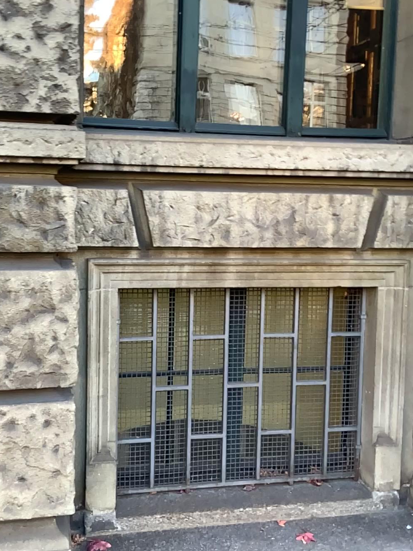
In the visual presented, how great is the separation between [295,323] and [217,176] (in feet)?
2.82

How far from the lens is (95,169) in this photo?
8.62 feet

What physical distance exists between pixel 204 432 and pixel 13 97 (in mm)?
1802

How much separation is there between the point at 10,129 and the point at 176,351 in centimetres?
132

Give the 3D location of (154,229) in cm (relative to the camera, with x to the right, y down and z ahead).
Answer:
(-22, -20, 285)

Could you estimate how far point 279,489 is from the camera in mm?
3314

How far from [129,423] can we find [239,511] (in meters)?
0.65

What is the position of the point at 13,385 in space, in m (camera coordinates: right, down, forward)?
(-0.72, 0.41, 2.46)

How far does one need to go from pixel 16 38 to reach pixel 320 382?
211cm

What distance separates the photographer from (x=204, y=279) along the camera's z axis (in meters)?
3.02

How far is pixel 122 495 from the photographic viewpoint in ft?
10.3

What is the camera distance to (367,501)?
3.30 m

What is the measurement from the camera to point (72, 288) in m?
2.58

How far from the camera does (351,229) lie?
10.1ft

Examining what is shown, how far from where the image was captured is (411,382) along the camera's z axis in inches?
130

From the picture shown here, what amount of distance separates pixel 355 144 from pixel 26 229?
60.5 inches

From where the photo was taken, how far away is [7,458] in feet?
8.15

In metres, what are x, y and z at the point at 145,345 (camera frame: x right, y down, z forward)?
(-0.29, 0.32, 3.10)
